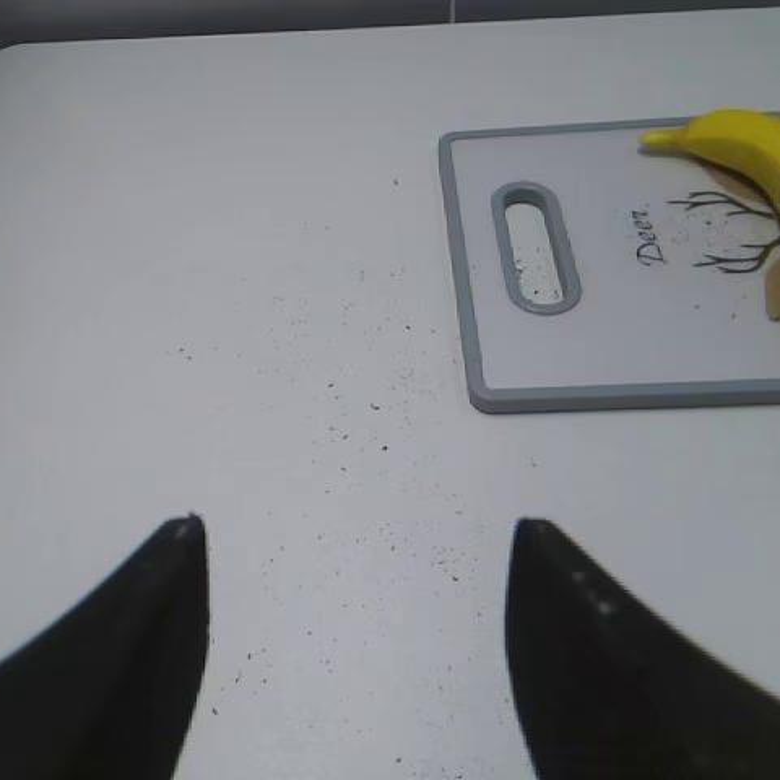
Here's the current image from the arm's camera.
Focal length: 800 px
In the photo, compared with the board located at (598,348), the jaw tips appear lower.
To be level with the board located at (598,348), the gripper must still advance 0.29m.
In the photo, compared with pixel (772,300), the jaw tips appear lower.
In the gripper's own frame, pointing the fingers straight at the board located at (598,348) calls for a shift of 0.13m to the right and 0.06m down.
